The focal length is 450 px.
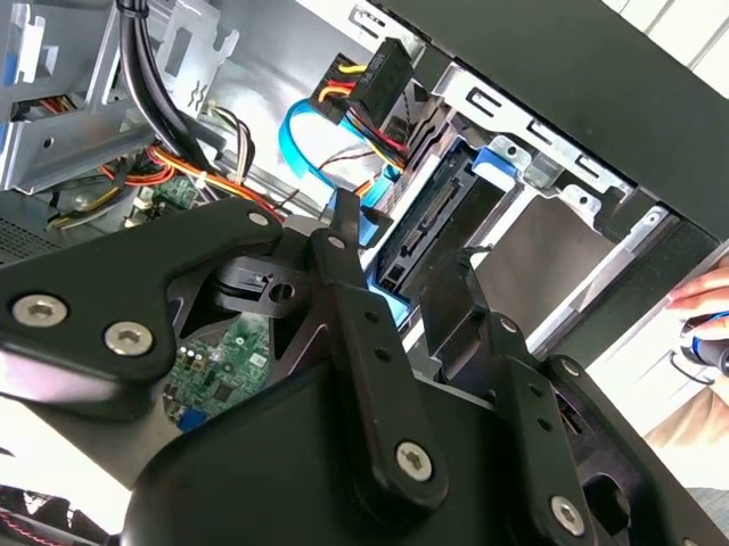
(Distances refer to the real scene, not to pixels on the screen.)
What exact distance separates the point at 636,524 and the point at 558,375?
36 mm

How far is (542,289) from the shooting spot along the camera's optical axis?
0.243 m

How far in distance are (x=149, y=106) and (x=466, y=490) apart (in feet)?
0.705

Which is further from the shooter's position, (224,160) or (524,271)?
(224,160)

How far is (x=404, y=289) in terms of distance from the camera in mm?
205

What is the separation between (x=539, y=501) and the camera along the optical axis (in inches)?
2.66

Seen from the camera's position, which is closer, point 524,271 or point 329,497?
point 329,497

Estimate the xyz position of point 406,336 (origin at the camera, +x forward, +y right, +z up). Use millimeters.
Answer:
(217, 21, -32)

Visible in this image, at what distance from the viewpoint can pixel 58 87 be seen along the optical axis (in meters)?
0.264

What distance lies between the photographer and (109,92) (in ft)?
0.748

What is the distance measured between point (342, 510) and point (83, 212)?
13.73 inches

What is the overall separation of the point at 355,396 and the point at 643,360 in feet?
1.368

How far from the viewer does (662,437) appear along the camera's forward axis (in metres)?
0.461

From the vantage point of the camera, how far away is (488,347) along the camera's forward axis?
0.361 feet

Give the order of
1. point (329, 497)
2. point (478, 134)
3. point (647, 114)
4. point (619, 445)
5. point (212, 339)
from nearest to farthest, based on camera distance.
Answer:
1. point (329, 497)
2. point (619, 445)
3. point (647, 114)
4. point (478, 134)
5. point (212, 339)

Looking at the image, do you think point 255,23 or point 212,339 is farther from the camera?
point 212,339

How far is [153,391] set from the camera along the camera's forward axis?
0.212 feet

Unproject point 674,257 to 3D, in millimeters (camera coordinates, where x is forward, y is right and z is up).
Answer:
(166, 116, 5)

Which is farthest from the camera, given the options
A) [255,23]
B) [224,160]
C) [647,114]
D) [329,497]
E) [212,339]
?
[212,339]

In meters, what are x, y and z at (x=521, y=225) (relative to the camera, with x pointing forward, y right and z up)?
(0.308, 0.108, 0.030)

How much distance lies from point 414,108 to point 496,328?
0.733ft

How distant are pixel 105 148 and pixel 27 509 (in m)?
0.256

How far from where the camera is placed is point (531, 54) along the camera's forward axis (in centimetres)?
14.0
